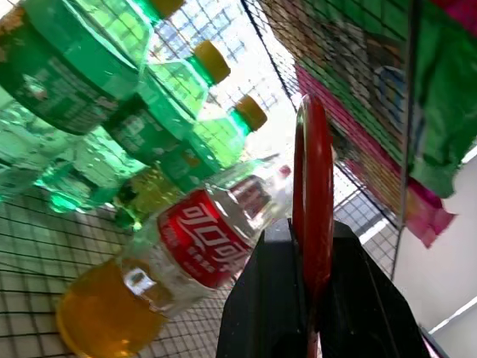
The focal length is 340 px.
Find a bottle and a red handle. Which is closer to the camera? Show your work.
Bottle: at (189, 249), depth: about 17.3 cm
Red handle: at (310, 240), depth: about 6.7 cm
Compare the depths: 6.7 < 17.3
Answer: red handle
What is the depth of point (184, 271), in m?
0.176
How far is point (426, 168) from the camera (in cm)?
19.2
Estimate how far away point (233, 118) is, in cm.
28.8
